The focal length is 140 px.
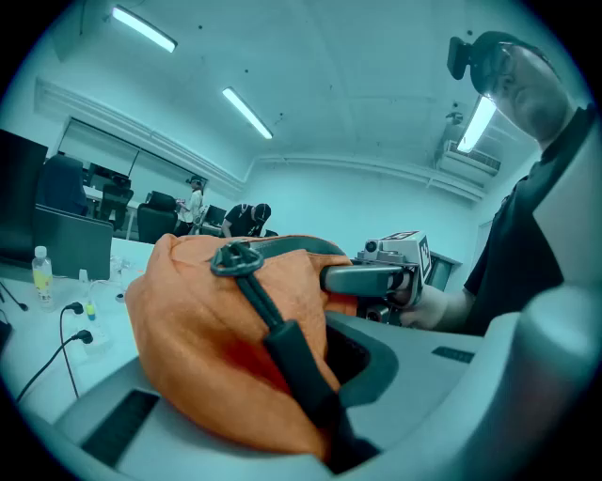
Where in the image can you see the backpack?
(197, 329)

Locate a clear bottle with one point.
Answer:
[40,272]

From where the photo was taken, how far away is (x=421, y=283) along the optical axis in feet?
0.507

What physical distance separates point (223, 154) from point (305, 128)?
1955mm

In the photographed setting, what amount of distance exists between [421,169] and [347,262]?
2.652m

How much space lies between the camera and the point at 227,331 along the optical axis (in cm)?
6.0

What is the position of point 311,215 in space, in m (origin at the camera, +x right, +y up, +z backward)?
(0.211, 0.464, -2.634)

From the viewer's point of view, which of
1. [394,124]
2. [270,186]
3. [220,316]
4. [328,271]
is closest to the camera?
[220,316]

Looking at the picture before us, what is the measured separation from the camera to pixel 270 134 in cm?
224.4

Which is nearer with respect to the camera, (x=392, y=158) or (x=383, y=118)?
(x=383, y=118)

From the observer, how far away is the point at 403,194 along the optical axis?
205.5 centimetres

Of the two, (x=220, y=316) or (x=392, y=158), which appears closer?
(x=220, y=316)

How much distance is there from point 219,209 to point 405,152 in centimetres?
421.8

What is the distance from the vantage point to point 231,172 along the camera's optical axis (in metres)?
3.107

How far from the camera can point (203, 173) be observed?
2.891 m

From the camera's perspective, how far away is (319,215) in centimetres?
257.6

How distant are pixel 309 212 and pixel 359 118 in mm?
1881

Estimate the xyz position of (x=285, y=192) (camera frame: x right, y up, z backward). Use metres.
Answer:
(-0.325, 1.041, -2.963)

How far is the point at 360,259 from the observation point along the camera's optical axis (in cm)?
21.9
